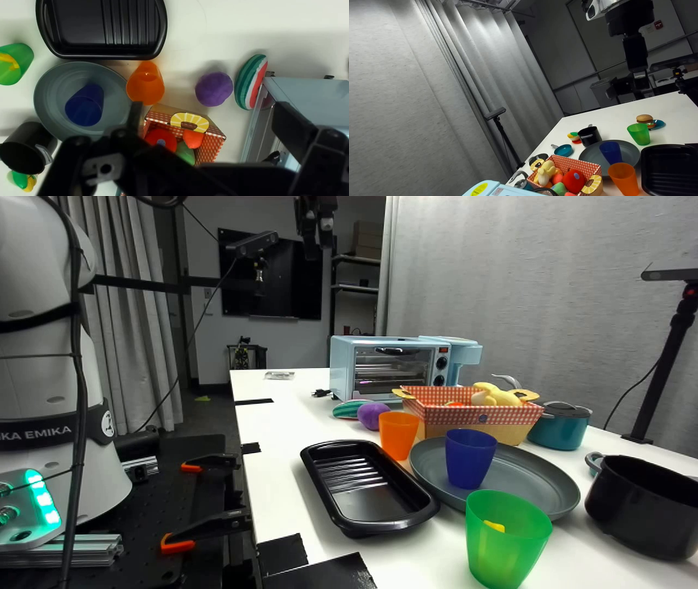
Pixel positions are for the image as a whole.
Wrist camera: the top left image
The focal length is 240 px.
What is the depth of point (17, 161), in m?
0.582
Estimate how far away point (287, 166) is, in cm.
42.0
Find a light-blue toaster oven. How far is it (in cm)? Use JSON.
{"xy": [316, 102], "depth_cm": 43.5}
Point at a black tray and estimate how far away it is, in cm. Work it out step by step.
Pixel: (81, 16)
Endpoints: (36, 20), (167, 21)
Span in the image = √((167 - 36)² + (21 - 20)²) = 131 px
Real span ≈ 25.7 cm
Distance from the camera = focal length × real span / span in the image = 240 × 25.7 / 131 = 47.1 cm
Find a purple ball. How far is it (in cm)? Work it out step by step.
Pixel: (213, 89)
Endpoints: (199, 102), (227, 74)
Span in the image = √((227 - 199)² + (102 - 74)²) = 40 px
Real span ≈ 8.3 cm
Distance from the camera = focal length × real span / span in the image = 240 × 8.3 / 40 = 49.8 cm
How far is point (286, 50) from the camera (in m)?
0.519
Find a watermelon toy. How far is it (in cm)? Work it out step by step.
Pixel: (248, 81)
Endpoints: (240, 107), (257, 54)
Span in the image = √((257 - 240)² + (107 - 54)²) = 56 px
Real span ≈ 12.3 cm
Distance from the camera = focal length × real span / span in the image = 240 × 12.3 / 56 = 52.7 cm
